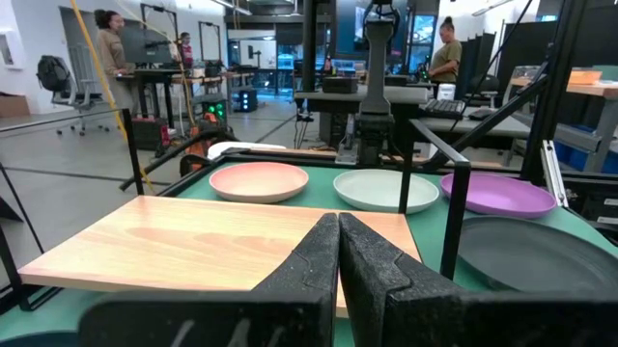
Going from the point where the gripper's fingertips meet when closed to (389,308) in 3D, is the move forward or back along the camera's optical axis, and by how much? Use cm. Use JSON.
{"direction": "back", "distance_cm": 5.0}

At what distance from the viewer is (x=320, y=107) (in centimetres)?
105.5

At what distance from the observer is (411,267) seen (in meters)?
0.067

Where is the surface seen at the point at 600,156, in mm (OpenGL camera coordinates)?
(1602, 108, -1717)

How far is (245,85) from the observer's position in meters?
4.561

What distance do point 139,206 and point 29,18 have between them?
16.149 feet

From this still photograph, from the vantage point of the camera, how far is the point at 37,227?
1.880 m

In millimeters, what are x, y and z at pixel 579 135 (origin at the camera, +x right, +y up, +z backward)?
(1560, 237, -1797)

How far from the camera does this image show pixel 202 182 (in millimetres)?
632

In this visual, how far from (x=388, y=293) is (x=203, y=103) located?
3.857 metres

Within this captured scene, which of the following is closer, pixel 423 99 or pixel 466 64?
pixel 423 99

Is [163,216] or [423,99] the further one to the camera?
[423,99]

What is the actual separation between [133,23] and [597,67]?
4405 mm

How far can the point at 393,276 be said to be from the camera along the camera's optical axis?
64mm

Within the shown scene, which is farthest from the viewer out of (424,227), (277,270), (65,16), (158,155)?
(65,16)

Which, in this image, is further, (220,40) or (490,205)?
(220,40)

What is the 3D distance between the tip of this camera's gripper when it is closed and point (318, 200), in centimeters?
44.6

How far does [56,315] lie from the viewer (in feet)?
0.982

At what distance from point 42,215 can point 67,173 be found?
32.29 inches

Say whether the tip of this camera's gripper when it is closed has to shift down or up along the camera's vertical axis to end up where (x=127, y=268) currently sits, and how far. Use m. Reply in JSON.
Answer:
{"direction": "down", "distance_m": 0.072}

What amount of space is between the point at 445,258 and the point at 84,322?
0.819 ft

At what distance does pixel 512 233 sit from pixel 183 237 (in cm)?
44.7

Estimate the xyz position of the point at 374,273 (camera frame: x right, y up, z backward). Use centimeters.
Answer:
(1.4, -2.1, -6.8)

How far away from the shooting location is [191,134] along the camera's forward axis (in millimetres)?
2631

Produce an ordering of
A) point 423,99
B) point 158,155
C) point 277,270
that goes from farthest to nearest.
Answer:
1. point 158,155
2. point 423,99
3. point 277,270

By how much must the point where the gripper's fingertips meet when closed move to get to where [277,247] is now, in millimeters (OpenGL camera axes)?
(-48, -60, -240)

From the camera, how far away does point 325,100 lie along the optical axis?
1.038 metres
